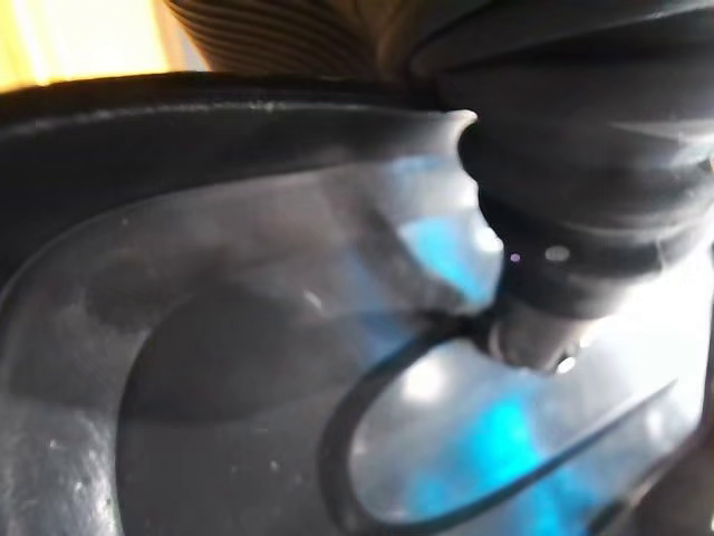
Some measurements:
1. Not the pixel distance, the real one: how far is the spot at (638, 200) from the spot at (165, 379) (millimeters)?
149mm
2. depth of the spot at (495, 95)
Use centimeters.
8.9cm
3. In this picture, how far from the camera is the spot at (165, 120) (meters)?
0.085m
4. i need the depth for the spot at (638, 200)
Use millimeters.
81mm
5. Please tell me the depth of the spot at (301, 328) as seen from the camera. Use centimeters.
13.9cm
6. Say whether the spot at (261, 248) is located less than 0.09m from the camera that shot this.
nope
